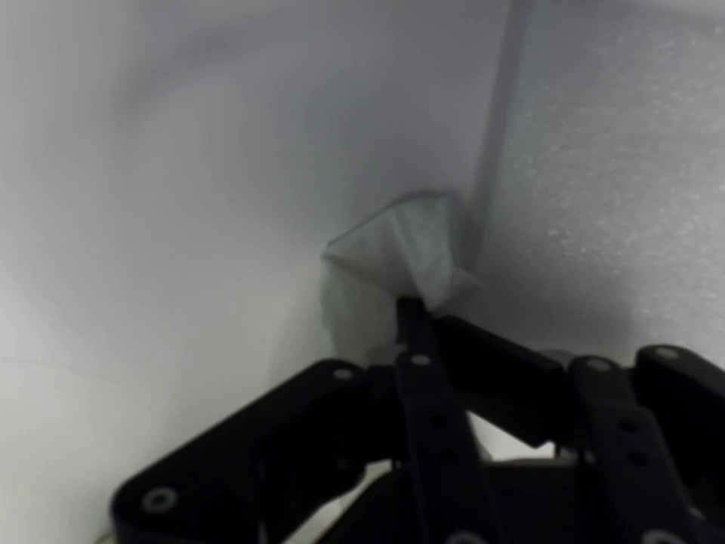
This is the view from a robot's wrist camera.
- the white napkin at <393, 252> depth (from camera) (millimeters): 168
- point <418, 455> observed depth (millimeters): 89
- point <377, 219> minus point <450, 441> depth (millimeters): 76
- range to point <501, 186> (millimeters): 169
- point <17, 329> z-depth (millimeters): 186
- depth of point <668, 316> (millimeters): 172
